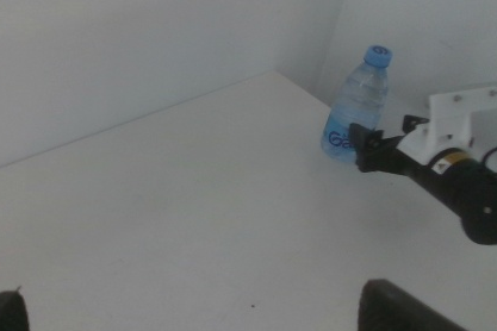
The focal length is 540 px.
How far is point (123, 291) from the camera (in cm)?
58.8
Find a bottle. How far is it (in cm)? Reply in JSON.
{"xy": [359, 102], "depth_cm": 70.5}
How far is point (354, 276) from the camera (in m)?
0.618
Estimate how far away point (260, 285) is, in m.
0.602
